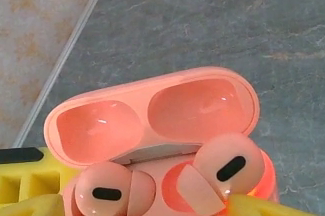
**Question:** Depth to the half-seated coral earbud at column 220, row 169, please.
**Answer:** 98 mm.

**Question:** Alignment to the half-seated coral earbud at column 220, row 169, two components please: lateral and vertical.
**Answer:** Right by 19 mm / up by 6 mm.

